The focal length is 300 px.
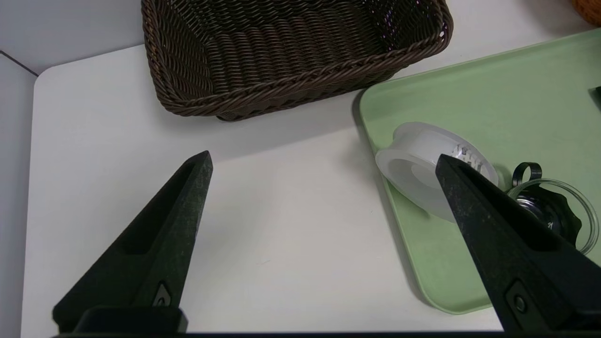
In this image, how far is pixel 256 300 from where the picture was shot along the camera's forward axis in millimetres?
319

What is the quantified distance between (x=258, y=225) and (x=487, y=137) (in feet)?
0.947

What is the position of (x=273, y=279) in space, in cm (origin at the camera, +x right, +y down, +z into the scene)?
(-2.9, 11.6, 32.5)

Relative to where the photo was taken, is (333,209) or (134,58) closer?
(333,209)

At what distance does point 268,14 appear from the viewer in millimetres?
411

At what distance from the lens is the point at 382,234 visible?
1.084 feet

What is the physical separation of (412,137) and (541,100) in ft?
0.752

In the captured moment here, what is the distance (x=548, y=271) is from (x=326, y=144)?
307mm

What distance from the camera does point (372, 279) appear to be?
31.7cm

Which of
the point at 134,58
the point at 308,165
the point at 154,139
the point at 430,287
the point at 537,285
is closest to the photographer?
the point at 537,285

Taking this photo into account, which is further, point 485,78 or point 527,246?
point 485,78

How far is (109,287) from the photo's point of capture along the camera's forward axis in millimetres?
65

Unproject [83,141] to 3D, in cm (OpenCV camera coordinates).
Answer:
(-28.7, -3.9, 39.7)

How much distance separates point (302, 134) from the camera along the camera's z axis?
37.6 centimetres

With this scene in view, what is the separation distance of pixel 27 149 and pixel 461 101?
57.2 cm

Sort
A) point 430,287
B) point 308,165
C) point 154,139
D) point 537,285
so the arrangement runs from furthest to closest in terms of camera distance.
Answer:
point 154,139 → point 308,165 → point 430,287 → point 537,285

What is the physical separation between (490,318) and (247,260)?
254mm

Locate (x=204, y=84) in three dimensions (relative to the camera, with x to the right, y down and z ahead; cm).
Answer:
(-11.9, -10.8, 37.5)

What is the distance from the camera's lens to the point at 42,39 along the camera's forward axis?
0.397m

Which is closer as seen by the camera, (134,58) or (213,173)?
(213,173)

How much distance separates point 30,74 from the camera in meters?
0.435

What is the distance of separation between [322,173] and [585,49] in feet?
1.226

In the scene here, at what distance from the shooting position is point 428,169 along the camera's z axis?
0.253 meters
